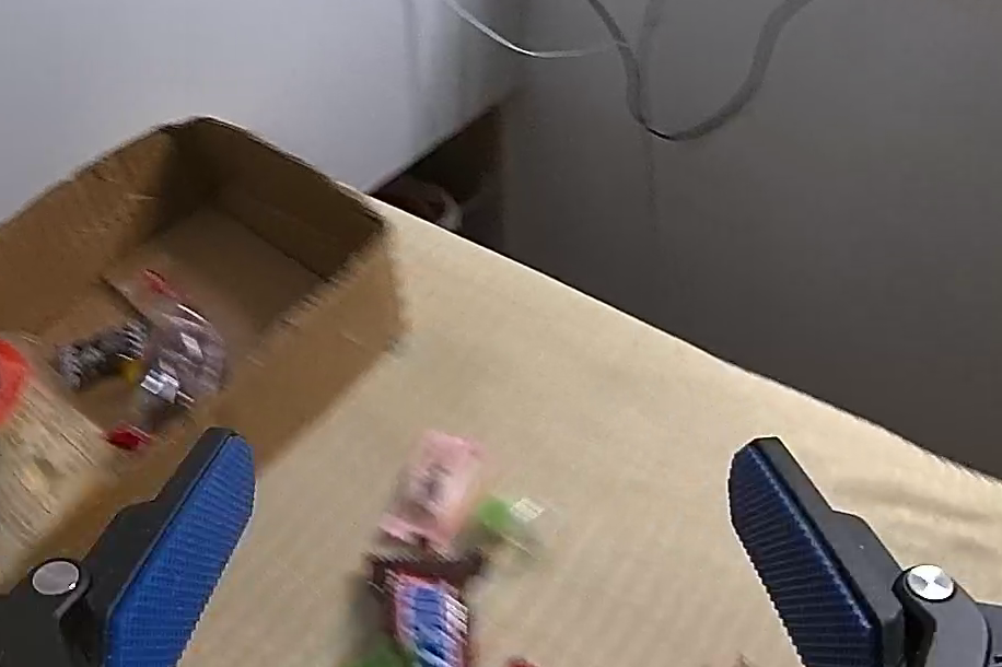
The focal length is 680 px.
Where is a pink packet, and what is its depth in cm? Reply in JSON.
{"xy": [442, 479], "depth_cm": 24.4}
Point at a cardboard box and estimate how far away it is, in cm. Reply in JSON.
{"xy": [284, 257], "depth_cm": 33.3}
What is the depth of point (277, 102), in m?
0.46
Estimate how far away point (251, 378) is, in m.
0.21
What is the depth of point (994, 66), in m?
0.38
